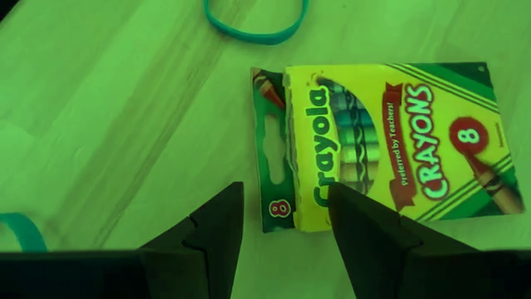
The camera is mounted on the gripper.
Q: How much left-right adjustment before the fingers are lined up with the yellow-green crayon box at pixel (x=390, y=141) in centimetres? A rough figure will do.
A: For the yellow-green crayon box at pixel (x=390, y=141): 4 cm right.
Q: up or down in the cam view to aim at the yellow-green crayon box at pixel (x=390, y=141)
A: The gripper should go up.
